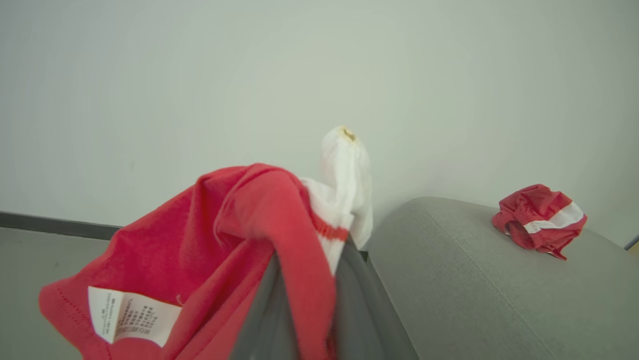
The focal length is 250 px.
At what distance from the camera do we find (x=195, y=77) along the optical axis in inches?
17.73

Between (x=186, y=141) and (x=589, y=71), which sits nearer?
(x=186, y=141)

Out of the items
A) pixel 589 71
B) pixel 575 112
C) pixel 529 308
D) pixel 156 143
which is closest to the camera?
pixel 529 308

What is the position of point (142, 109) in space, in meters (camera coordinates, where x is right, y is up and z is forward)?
(-0.338, 0.122, 0.461)

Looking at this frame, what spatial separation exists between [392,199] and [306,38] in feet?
1.545

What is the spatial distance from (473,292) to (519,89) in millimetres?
490

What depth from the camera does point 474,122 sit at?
0.614m

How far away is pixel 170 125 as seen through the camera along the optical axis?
0.487m

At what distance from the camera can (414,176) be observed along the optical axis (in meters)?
0.675

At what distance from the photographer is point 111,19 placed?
14.93 inches

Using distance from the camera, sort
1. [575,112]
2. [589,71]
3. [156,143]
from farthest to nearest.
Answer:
[575,112] > [589,71] > [156,143]

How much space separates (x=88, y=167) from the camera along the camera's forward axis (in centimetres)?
49.7

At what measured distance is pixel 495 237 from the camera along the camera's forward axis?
51.0 centimetres

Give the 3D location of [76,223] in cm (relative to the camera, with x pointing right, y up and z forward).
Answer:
(-57.7, -11.8, 55.8)

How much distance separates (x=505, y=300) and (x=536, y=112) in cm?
51.3

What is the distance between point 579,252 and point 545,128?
0.333 metres

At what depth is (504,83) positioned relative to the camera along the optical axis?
56.7 cm

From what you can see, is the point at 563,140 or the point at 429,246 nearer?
the point at 429,246

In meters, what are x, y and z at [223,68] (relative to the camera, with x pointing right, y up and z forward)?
(-0.176, 0.194, 0.450)

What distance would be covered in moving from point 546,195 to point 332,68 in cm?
47.9

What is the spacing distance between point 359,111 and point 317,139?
0.110 meters

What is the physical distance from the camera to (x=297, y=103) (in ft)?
1.675

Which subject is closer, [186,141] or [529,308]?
[529,308]
